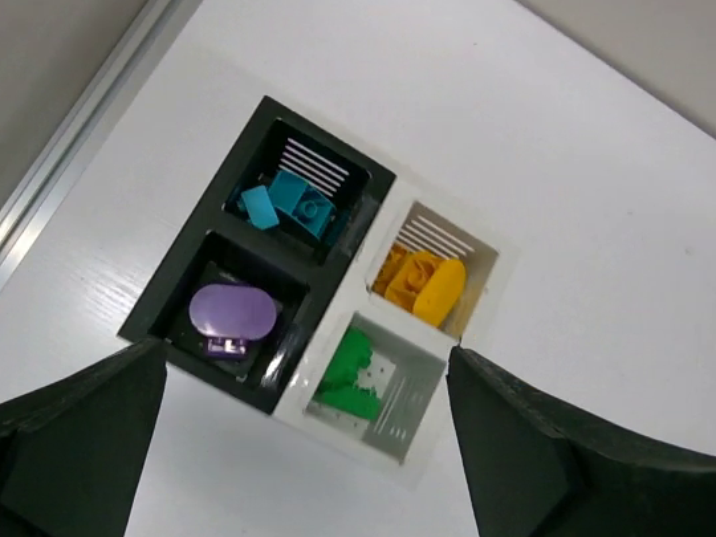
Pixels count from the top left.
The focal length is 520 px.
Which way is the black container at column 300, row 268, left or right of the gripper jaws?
Left
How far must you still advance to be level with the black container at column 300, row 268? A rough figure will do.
15 centimeters
